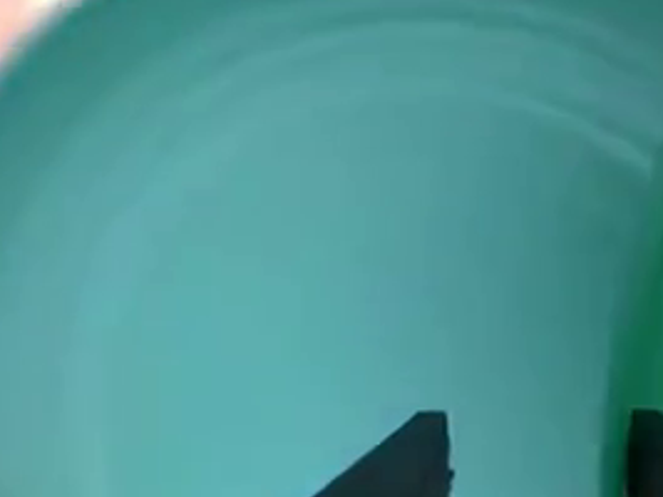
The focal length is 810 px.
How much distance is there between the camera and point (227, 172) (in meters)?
0.203

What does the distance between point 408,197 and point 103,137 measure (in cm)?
7.8

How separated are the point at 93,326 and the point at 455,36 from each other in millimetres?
117

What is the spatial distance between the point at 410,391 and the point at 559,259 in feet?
0.157

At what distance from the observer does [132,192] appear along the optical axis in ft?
0.694

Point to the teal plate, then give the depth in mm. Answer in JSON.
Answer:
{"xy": [237, 346], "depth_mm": 205}

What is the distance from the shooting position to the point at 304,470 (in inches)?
7.90

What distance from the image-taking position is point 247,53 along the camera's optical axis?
0.648ft

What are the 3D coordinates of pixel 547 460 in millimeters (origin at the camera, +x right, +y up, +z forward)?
(52, -51, 185)

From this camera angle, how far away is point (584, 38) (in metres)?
0.172

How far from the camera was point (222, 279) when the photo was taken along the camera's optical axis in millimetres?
206

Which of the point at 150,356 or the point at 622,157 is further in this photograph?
the point at 150,356

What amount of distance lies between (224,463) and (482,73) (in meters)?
0.115

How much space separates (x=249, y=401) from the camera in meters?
0.205

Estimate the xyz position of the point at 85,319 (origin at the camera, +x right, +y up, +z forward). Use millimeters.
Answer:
(-62, -19, 218)

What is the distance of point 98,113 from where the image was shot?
0.210 meters

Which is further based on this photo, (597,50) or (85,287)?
(85,287)
